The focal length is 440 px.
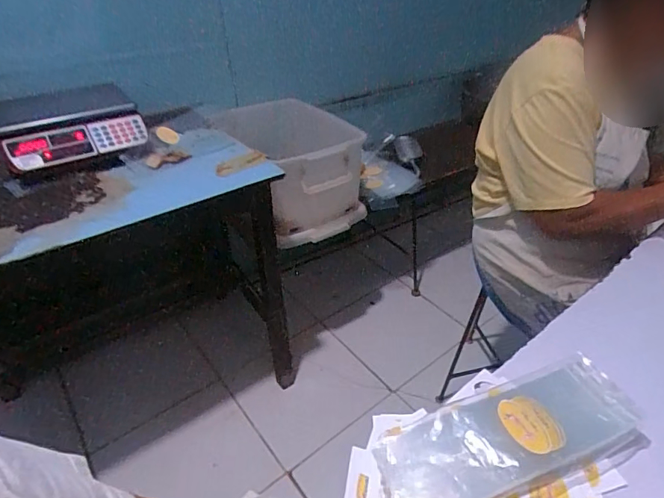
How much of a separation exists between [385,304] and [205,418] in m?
0.80

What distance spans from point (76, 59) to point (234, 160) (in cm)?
55.7

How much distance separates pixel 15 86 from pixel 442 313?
1.55m

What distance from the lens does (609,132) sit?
0.76 metres

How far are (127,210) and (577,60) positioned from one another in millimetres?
871

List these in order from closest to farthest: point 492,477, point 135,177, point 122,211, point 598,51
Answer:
1. point 492,477
2. point 598,51
3. point 122,211
4. point 135,177

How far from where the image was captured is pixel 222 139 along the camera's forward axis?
3.950ft

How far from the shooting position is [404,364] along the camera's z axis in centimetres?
166.4

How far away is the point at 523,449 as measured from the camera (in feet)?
1.48

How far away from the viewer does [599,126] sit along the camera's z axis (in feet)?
2.46

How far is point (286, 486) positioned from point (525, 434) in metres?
0.98

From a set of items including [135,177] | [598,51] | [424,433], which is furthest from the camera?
[135,177]

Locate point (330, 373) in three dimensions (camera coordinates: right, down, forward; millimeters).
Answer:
(-3, 433, 1554)

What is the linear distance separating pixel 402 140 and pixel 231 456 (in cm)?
123.5

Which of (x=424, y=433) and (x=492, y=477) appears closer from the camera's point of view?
(x=492, y=477)

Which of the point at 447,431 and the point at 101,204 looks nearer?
the point at 447,431

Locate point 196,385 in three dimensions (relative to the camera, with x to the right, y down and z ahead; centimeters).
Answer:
(-45.6, 46.0, 153.4)

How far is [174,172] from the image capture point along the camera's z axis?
1.04 meters

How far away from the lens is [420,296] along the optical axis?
183.8 cm

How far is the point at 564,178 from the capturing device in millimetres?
765

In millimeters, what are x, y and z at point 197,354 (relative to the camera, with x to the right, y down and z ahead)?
(-451, 355, 1531)

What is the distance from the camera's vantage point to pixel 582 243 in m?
0.81

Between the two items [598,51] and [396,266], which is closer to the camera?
[598,51]
